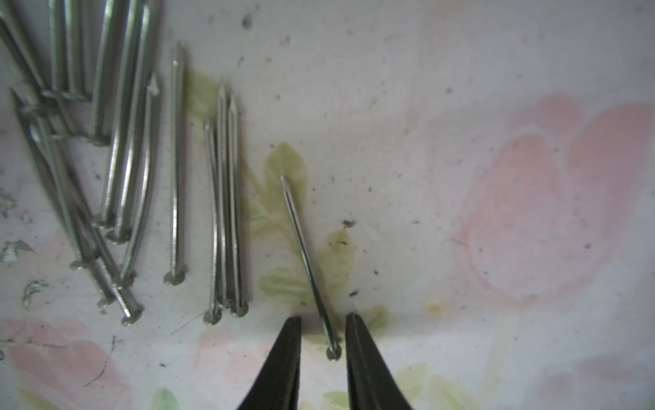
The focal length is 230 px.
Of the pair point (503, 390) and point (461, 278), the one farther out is point (503, 390).
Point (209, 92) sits 7 centimeters from the camera.
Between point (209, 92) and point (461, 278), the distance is 10 centimeters.
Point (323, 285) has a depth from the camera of 9 centimeters.
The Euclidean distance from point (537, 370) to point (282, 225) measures 12 centimeters.
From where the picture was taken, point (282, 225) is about 8 centimeters away.
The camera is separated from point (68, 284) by 10 centimeters.
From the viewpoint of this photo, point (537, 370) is 10 centimeters away.
